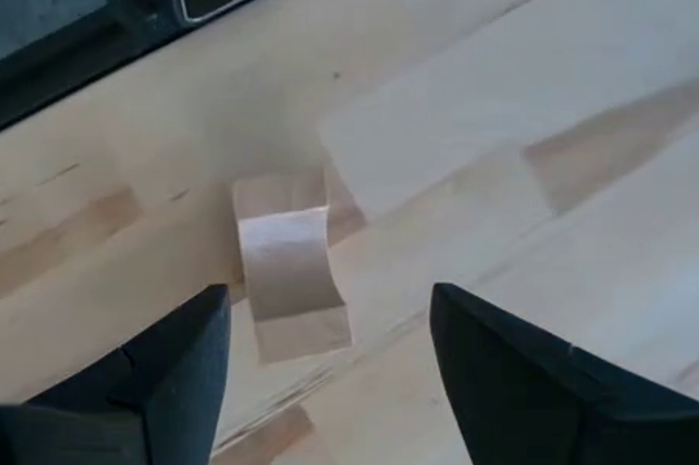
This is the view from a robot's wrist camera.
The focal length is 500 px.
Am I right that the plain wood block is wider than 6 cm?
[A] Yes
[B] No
B
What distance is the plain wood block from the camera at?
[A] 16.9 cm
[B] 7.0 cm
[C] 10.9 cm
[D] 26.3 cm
A
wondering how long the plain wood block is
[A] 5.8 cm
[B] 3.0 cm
A
